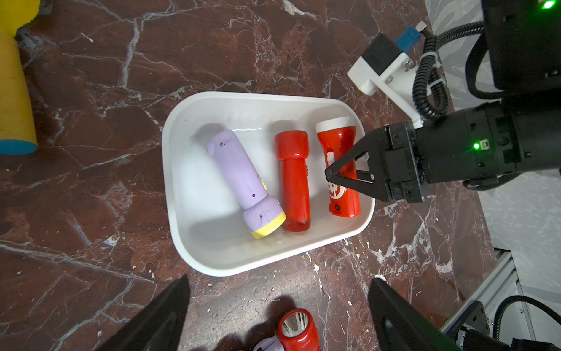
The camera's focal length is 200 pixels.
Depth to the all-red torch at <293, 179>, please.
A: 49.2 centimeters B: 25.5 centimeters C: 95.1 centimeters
B
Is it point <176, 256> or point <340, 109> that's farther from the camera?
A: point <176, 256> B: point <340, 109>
B
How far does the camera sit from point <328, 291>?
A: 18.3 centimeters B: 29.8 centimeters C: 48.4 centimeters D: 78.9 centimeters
B
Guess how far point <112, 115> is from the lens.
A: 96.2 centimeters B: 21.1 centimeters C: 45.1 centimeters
B
